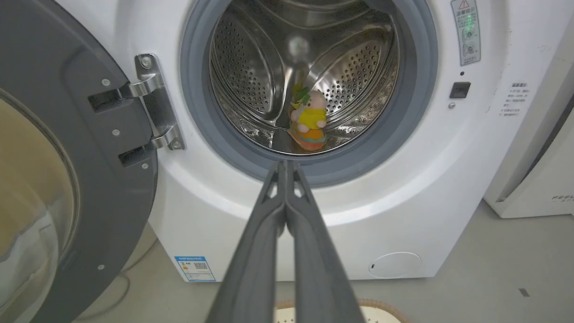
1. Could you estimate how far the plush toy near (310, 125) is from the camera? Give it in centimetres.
62.7 cm.
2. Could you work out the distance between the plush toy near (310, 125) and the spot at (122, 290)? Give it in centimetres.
66.6 cm.
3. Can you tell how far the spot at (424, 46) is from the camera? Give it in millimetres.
269 mm.
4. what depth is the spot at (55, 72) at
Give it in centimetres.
21.2 cm.
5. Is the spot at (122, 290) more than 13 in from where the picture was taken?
Yes.
